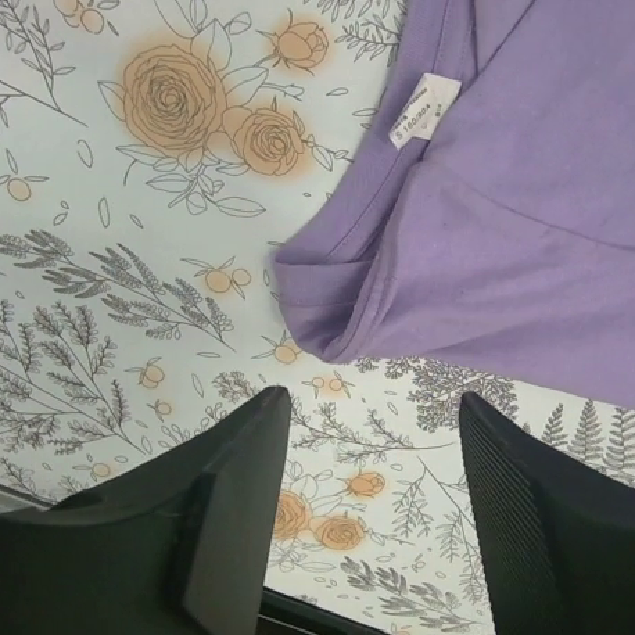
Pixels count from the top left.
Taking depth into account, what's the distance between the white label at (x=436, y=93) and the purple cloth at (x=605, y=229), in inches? roughly 3.9 in
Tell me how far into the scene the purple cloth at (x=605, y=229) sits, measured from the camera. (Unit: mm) roughly 251 mm
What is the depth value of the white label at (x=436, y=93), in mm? roughly 220 mm
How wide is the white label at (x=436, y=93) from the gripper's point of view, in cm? roughly 1.5 cm
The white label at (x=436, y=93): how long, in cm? roughly 2.9 cm
